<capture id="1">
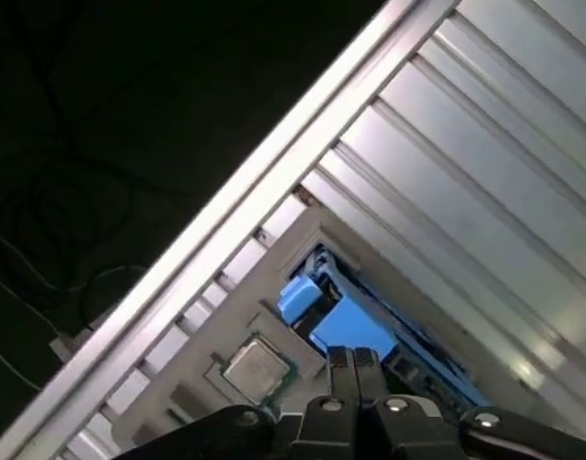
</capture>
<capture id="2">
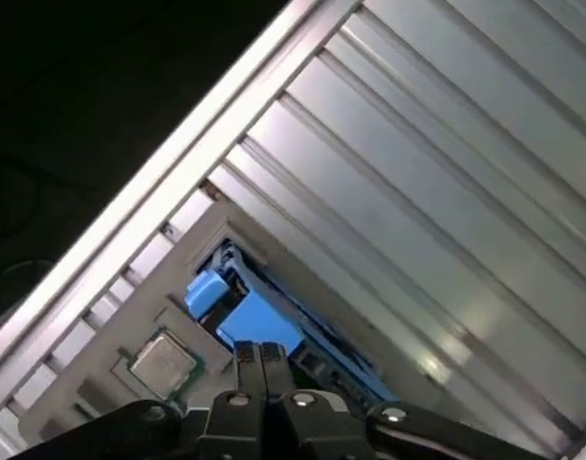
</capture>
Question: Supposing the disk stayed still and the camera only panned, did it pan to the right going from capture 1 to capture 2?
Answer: Yes

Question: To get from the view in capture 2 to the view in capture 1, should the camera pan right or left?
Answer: Left

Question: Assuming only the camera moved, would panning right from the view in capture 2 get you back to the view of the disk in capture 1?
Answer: No

